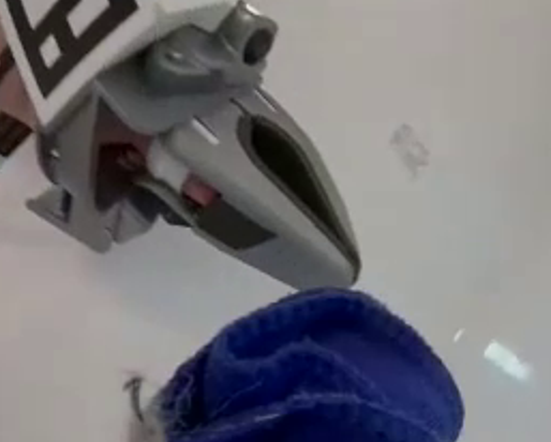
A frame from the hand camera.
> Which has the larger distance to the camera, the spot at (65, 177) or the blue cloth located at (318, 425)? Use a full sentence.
Of the spot at (65, 177) and the blue cloth located at (318, 425), the one sitting further away is the spot at (65, 177).
